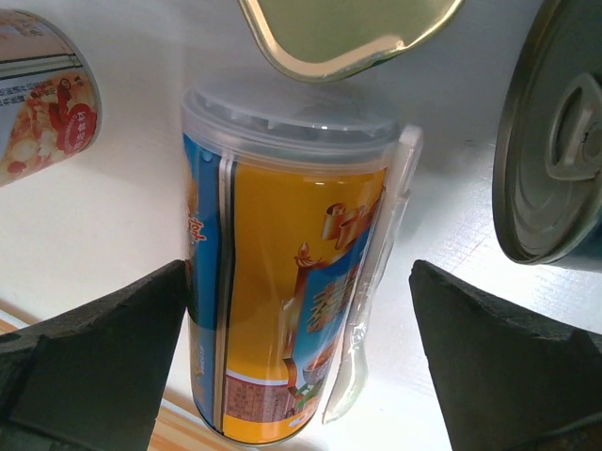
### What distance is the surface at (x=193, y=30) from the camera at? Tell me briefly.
In camera coordinates, the surface at (x=193, y=30) has a depth of 142 mm.

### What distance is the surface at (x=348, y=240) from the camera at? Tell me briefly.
In camera coordinates, the surface at (x=348, y=240) has a depth of 106 mm.

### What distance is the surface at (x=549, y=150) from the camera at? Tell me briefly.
In camera coordinates, the surface at (x=549, y=150) has a depth of 88 mm.

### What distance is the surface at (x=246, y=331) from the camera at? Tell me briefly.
In camera coordinates, the surface at (x=246, y=331) has a depth of 120 mm.

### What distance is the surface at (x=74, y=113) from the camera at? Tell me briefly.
In camera coordinates, the surface at (x=74, y=113) has a depth of 155 mm.

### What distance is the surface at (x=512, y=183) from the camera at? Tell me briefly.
In camera coordinates, the surface at (x=512, y=183) has a depth of 114 mm.

